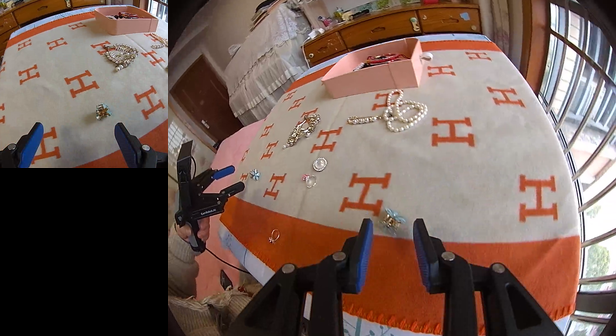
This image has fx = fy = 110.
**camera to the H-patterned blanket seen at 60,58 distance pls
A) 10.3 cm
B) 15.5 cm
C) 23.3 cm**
C

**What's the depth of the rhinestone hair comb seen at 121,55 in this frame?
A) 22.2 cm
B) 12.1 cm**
A

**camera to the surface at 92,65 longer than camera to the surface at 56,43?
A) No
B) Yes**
A

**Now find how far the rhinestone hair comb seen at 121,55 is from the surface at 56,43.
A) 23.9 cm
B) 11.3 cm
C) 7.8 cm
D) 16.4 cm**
D

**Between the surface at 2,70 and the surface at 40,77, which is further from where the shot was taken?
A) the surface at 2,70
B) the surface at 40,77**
A

